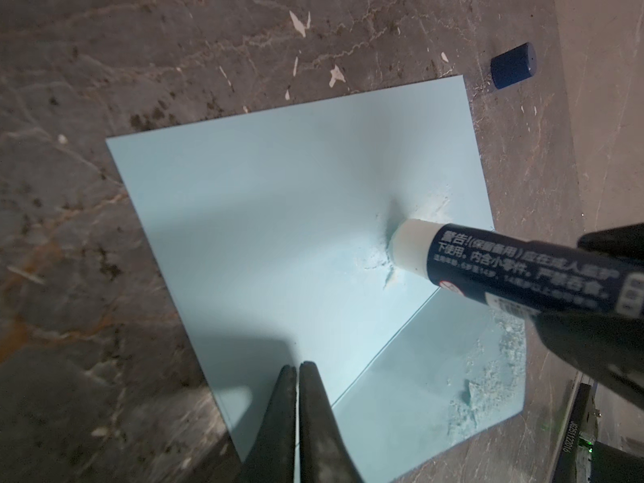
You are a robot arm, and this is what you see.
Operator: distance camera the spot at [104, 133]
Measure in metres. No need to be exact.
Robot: 0.06 m or so.
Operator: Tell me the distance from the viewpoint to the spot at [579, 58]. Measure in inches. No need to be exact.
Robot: Looks like 18 in.
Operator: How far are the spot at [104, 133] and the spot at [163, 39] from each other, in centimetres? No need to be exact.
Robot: Roughly 3 cm.
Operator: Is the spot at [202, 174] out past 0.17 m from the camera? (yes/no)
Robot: No
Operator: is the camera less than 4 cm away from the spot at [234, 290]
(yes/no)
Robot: No
